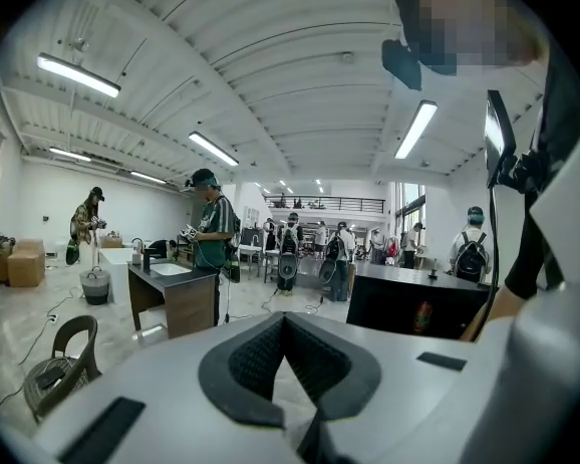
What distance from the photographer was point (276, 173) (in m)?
3.567

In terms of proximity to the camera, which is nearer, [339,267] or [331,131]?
[331,131]

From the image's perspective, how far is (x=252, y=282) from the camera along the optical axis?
3.160m

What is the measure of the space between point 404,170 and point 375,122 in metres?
1.555

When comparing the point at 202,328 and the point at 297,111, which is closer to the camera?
the point at 202,328

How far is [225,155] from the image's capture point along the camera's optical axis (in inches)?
94.45

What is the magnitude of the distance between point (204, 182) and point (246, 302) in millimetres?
1842

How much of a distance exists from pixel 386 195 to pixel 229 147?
456.7 cm

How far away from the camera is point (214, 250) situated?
1.247 m

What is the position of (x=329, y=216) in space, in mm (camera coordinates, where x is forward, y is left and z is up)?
(4500, -1193, 473)

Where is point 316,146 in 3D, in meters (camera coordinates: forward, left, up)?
(2.535, -0.489, 1.546)

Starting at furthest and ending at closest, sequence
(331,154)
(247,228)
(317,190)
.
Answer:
(317,190) > (247,228) > (331,154)

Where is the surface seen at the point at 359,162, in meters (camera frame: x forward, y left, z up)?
(2.820, -1.418, 1.420)

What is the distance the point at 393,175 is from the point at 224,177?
13.707ft

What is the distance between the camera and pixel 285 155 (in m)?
2.925

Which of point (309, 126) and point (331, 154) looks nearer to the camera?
point (309, 126)

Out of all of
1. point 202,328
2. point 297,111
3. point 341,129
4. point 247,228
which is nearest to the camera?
point 202,328

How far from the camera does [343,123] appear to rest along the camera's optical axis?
1860 mm

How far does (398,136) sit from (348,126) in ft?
2.600

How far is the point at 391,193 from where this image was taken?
13.531 feet

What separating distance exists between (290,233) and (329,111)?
1987mm

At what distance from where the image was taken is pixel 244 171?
3.819m

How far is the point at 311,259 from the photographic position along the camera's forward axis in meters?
3.407
